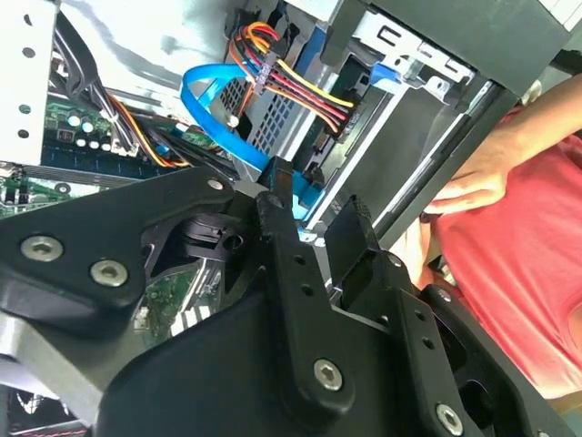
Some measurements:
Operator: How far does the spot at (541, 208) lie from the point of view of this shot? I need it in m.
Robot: approximately 0.63 meters
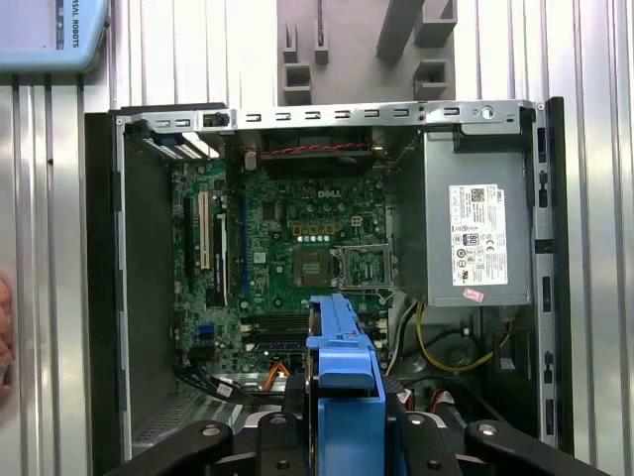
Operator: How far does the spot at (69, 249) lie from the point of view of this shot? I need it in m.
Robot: approximately 0.47 meters
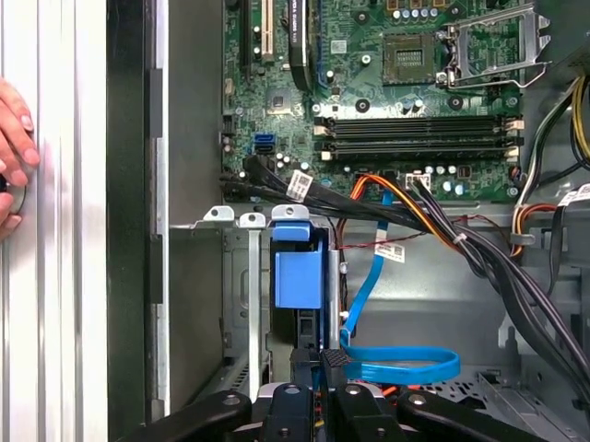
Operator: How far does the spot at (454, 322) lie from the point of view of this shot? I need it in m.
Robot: approximately 0.32 meters
